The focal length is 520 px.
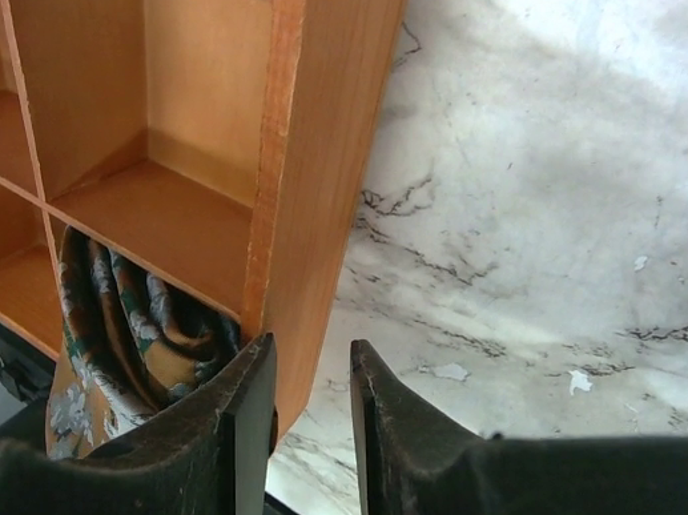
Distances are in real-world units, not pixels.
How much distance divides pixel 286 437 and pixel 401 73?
18.2 cm

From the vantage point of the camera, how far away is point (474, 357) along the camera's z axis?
174 mm

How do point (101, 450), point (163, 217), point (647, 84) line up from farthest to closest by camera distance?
1. point (163, 217)
2. point (647, 84)
3. point (101, 450)

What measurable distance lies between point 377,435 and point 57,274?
0.146 m

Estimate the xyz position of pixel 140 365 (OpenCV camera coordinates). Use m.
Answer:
(-0.062, 0.033, 0.157)

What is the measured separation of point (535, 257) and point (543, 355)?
0.034 m

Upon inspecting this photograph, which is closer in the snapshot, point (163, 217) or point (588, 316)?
point (588, 316)

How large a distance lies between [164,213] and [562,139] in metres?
0.124

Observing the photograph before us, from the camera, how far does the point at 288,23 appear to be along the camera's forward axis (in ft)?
0.321

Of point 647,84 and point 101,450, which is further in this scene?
point 647,84

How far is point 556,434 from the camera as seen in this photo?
0.562 feet

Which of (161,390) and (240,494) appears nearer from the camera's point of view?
(240,494)

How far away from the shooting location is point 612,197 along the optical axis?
13.1 centimetres

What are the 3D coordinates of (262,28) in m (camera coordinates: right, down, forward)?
(-0.024, -0.067, 0.154)

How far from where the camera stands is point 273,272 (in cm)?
13.4

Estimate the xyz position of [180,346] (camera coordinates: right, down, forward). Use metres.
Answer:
(-0.048, 0.026, 0.150)

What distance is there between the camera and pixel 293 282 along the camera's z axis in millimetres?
149

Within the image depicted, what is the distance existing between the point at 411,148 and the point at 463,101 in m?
0.020

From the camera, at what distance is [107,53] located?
0.545ft

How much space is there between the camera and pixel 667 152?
120 millimetres

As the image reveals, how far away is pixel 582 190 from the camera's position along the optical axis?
0.438 feet

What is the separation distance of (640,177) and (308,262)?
0.288ft

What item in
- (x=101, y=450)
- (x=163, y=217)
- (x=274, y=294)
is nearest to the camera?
(x=101, y=450)
